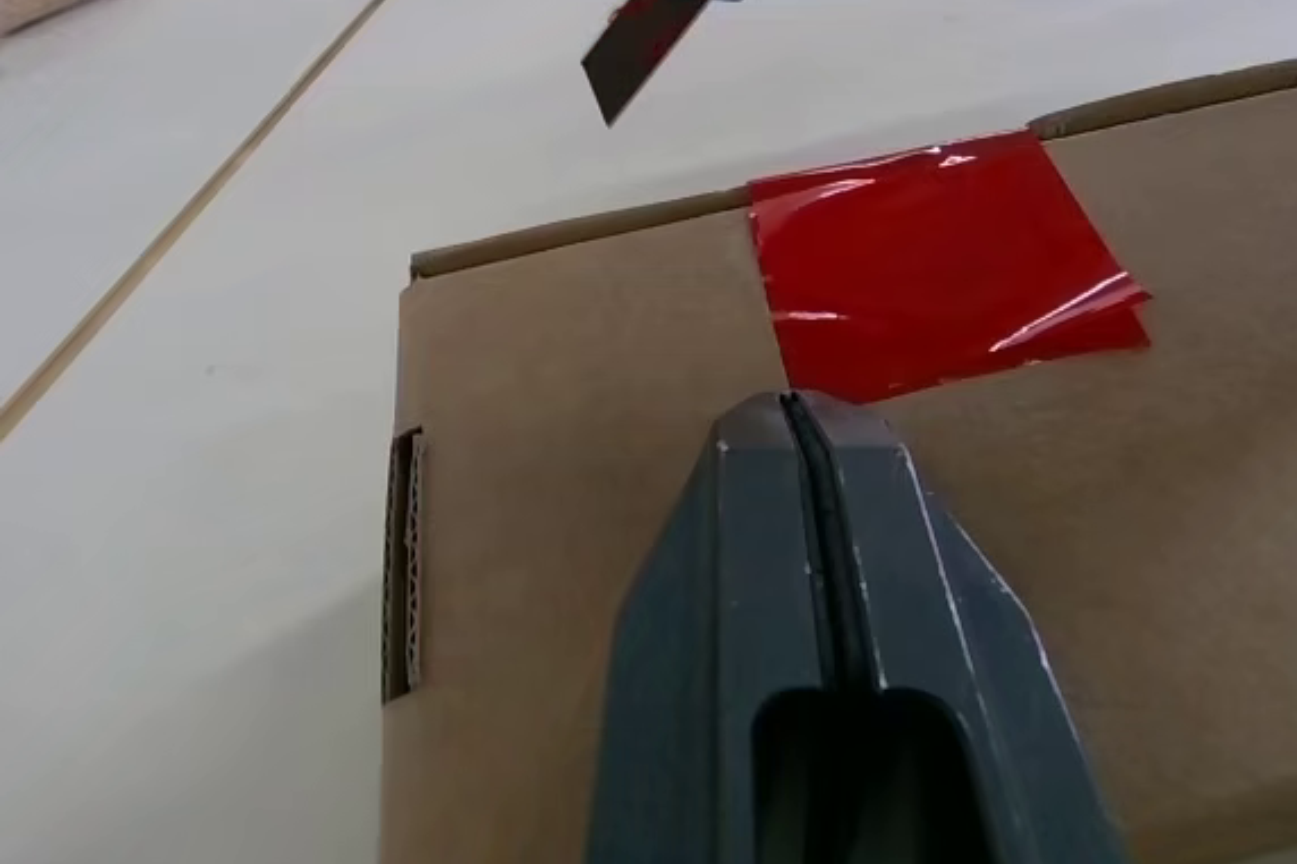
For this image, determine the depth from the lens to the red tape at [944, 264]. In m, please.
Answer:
About 0.119m.
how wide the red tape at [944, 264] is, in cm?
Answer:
About 4.5cm.
